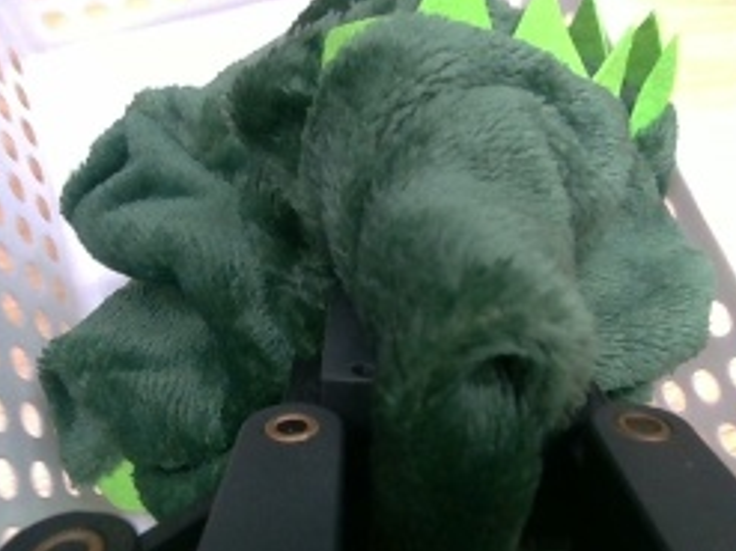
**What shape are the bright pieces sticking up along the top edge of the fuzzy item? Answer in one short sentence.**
They are pointed, like triangular spikes.

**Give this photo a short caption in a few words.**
Fuzzy dark green plush in a white basket

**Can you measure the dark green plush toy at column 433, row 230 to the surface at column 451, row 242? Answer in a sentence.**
The distance from the dark green plush toy at column 433, row 230 to the surface at column 451, row 242 is 0.003 meters.

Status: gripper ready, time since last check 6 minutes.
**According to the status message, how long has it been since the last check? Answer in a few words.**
6 minutes

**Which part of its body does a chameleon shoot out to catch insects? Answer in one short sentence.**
A chameleon shoots out its long, sticky tongue.

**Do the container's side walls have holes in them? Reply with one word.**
Yes

